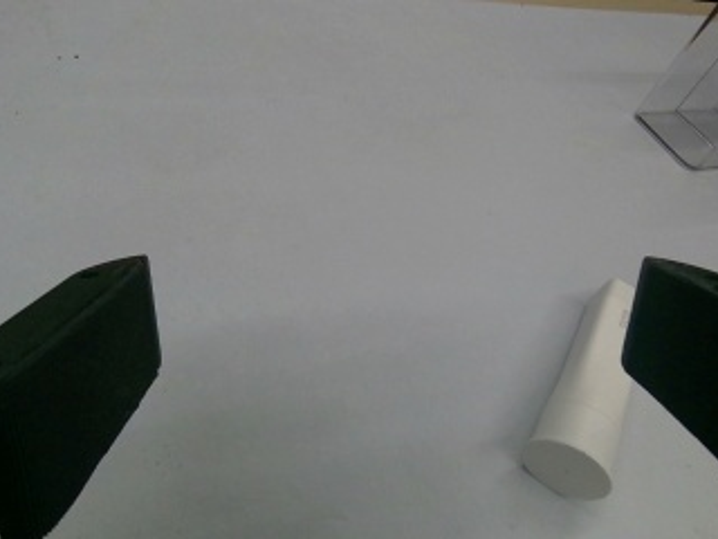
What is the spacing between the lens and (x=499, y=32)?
0.373m

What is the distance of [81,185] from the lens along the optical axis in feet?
0.654

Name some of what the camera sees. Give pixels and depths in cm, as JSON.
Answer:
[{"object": "white cylinder", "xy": [584, 405], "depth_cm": 15.8}]

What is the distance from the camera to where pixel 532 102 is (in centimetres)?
32.0

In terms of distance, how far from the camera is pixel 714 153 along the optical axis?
0.318 metres

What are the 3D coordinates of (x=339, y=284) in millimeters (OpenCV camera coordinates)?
(-8, 6, 197)

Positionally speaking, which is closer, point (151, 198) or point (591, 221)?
point (151, 198)

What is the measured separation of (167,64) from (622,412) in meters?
0.268

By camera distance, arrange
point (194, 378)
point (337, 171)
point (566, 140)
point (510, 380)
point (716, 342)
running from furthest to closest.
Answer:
point (566, 140) → point (337, 171) → point (510, 380) → point (194, 378) → point (716, 342)

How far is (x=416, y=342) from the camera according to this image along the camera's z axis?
0.188 metres

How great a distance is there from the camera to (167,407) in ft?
0.504

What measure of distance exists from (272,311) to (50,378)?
12.2 centimetres

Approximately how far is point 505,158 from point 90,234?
21.1cm

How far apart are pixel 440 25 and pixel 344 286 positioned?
10.06 inches

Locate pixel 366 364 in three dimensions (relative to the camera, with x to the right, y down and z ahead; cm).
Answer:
(0.3, 3.5, 17.8)

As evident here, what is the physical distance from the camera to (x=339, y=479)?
15.1cm

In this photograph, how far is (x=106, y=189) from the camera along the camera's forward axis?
0.660 feet

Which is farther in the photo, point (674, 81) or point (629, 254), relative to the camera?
point (674, 81)
